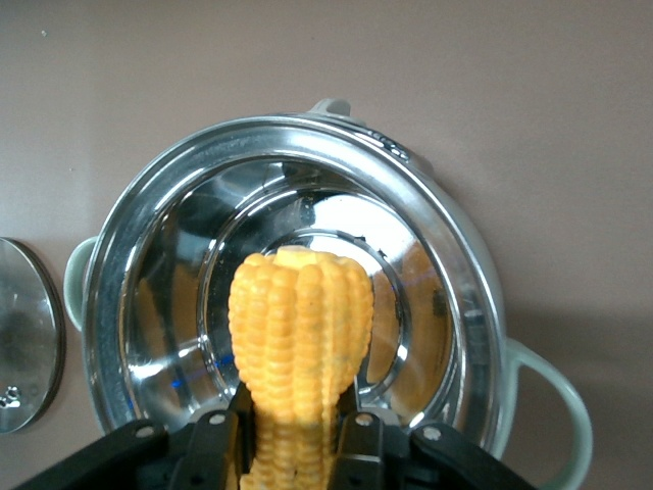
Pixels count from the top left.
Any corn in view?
yes

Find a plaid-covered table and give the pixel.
plaid-covered table not visible

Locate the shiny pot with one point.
<449, 265>

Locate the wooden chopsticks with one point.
not in view

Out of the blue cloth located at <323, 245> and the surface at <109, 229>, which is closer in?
no blue cloth visible

